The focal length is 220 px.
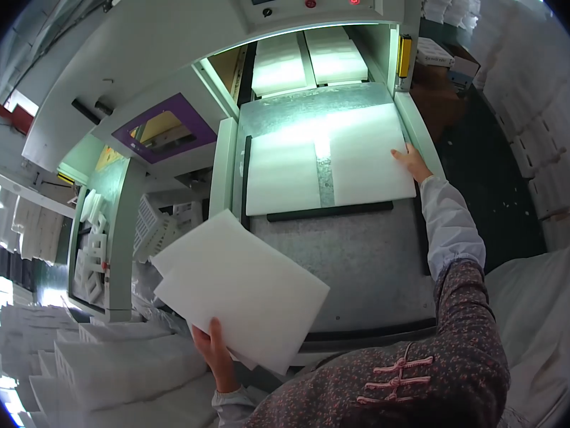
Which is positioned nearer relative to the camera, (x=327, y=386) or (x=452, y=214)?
(x=327, y=386)

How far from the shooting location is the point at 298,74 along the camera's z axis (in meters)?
0.87

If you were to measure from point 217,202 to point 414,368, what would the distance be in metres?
0.71

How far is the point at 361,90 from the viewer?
75.0 cm

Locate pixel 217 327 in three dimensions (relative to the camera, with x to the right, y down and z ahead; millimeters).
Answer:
(-122, 201, 343)

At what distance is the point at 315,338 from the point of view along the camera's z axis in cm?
55.9

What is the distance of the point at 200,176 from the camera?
4.661 ft

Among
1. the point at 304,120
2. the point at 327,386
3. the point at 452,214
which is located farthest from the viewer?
the point at 304,120

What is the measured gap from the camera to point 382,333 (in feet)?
1.69

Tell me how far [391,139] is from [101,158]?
189.9cm

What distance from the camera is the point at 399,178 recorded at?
519 millimetres

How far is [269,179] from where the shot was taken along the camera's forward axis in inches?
27.75

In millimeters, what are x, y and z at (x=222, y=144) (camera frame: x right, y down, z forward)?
(-243, -268, 798)

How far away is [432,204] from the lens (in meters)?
0.37

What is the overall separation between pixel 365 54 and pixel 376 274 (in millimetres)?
1219

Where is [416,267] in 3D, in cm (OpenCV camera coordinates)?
(37.6, 15.1, 53.3)

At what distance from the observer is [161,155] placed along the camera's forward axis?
1052mm

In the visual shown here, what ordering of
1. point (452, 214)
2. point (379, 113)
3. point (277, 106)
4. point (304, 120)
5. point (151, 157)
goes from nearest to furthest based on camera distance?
point (452, 214) < point (379, 113) < point (304, 120) < point (277, 106) < point (151, 157)

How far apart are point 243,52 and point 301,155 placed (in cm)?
91.5

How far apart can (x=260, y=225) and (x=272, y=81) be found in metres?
0.69

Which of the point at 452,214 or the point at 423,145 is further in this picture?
the point at 423,145

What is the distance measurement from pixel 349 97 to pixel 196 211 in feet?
4.78
